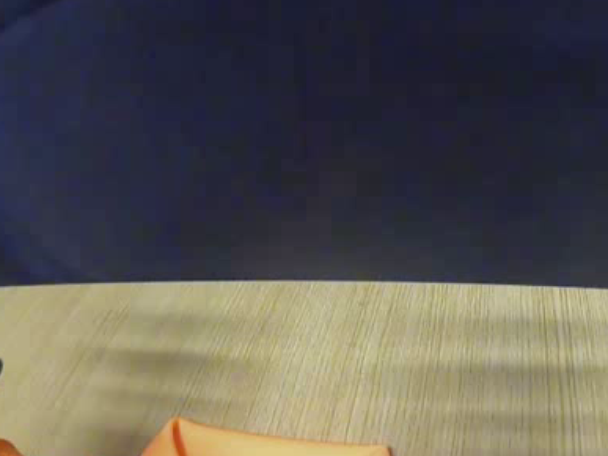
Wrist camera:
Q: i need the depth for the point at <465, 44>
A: Maybe 9.1 in.
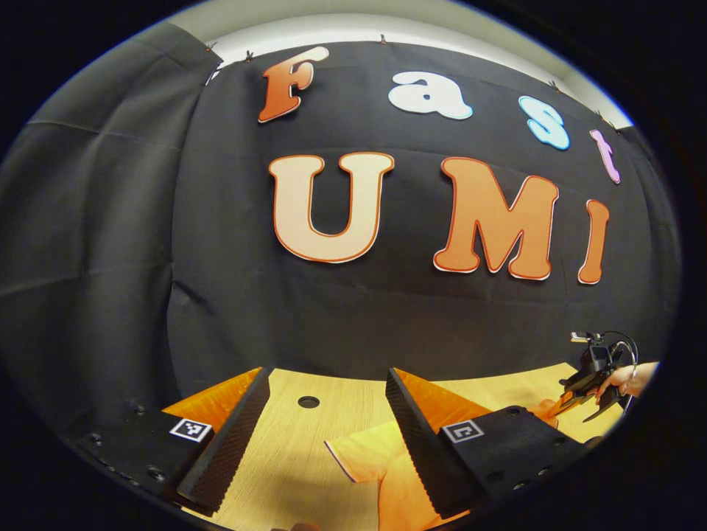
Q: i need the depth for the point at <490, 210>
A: Maybe 20.9 in.
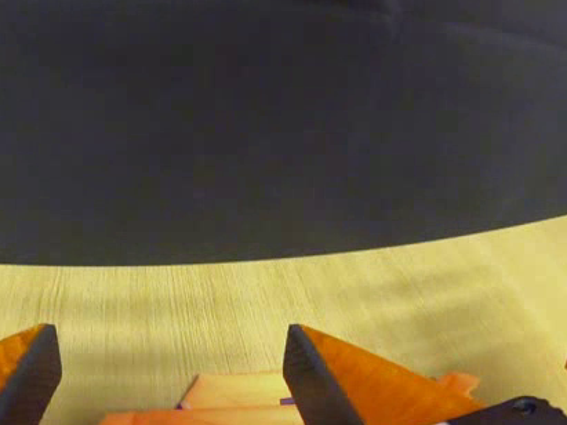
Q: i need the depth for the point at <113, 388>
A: Maybe 13.0 in.
